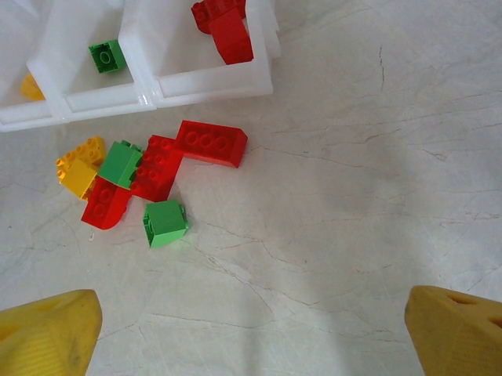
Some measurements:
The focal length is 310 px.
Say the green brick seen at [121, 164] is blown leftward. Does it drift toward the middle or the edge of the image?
The edge
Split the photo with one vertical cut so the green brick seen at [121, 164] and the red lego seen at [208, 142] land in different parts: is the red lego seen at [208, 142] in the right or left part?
Right
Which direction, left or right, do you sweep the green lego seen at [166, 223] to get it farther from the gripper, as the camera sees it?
Left
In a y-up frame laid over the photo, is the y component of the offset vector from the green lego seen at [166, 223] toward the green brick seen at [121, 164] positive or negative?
Positive
